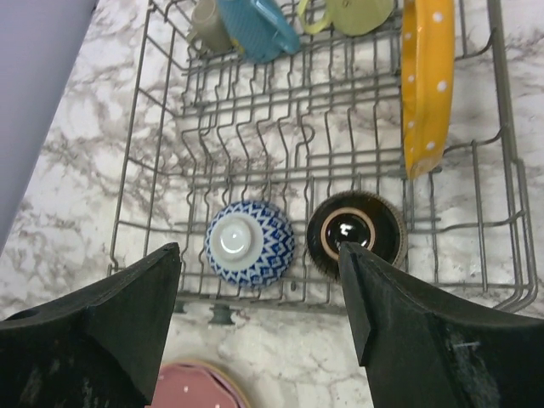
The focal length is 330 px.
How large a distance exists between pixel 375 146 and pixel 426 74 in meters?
0.188

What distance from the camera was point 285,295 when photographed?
0.417 m

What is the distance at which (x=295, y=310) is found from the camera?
382 millimetres

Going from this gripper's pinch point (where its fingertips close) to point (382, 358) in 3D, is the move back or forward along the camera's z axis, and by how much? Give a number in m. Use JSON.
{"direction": "back", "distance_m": 0.050}

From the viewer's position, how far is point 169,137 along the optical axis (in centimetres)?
53.7

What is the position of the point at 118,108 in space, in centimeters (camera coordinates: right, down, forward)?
(-28.0, -17.6, 59.4)

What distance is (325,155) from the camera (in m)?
0.429

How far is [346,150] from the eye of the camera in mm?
424

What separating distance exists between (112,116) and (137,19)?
0.644 feet

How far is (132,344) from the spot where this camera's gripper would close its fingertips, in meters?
0.066

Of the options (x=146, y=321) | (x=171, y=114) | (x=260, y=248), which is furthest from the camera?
(x=171, y=114)

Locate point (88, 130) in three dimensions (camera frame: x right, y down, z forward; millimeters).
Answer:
(-344, -141, 612)

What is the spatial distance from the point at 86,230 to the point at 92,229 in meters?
0.014

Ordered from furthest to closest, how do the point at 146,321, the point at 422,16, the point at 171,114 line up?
the point at 171,114 → the point at 422,16 → the point at 146,321

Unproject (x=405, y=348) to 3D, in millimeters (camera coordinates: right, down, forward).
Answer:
(32, 35, 80)

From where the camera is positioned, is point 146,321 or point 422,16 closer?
point 146,321

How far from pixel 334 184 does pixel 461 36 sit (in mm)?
235

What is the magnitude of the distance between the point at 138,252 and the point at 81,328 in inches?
18.68

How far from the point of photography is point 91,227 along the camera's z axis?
22.12 inches

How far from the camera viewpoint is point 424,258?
367mm

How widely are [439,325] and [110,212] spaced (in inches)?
22.71

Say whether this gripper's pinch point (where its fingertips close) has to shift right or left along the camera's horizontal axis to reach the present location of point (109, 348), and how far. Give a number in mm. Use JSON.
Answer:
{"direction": "left", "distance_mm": 37}

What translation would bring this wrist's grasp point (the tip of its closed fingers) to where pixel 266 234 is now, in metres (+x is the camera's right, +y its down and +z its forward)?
(-0.003, 0.012, 0.232)

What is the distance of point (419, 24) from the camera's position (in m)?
0.222

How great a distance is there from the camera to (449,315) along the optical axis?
0.221 ft

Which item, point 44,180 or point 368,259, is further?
point 44,180

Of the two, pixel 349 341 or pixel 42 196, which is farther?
pixel 42 196
